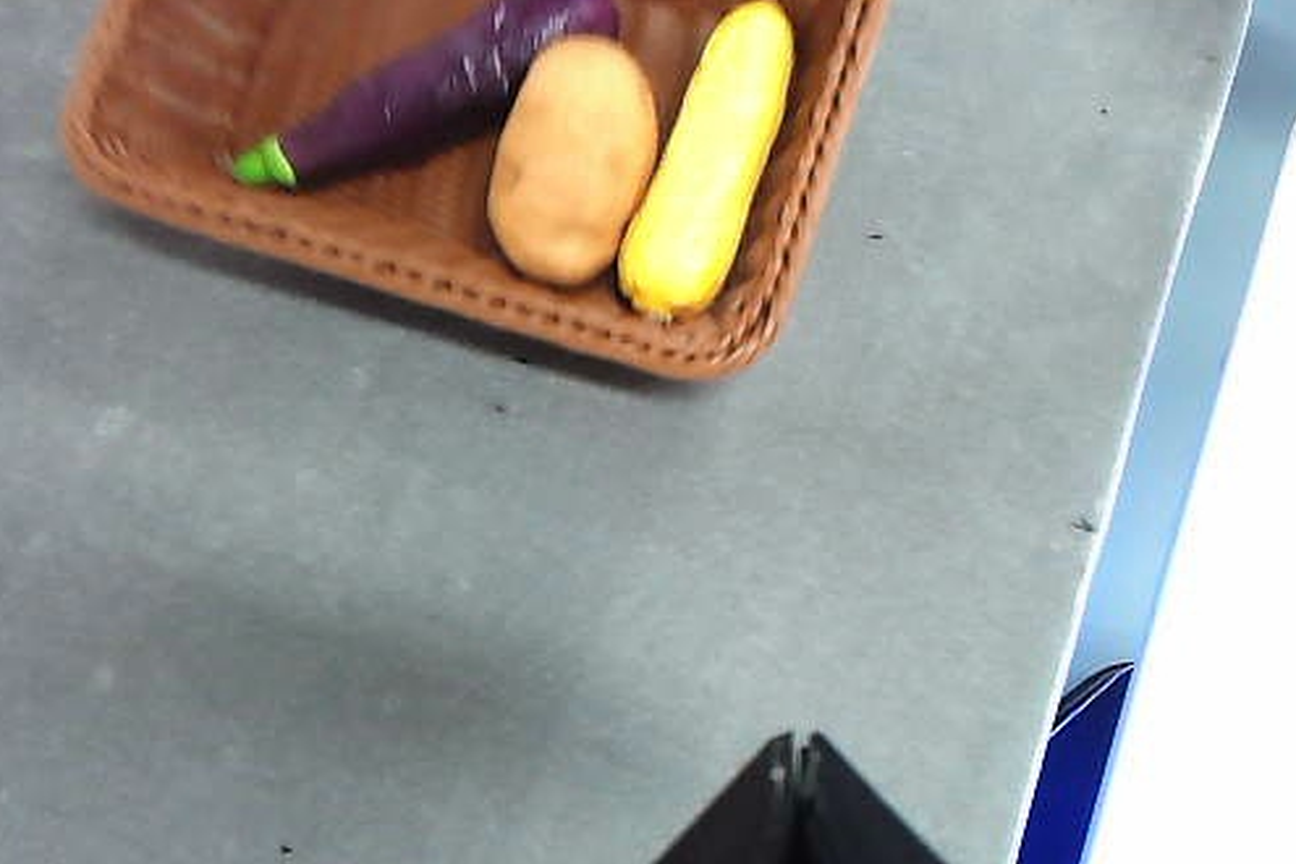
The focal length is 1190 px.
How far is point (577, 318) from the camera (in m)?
0.446
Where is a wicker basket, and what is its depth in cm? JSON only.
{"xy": [244, 9], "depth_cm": 53.5}
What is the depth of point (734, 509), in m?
0.488
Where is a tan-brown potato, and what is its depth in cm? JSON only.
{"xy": [582, 137], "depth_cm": 47.0}
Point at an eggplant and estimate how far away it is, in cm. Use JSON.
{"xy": [459, 79], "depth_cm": 50.1}
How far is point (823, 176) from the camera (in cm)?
45.9
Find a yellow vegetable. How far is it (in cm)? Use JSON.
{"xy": [687, 229], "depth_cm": 46.1}
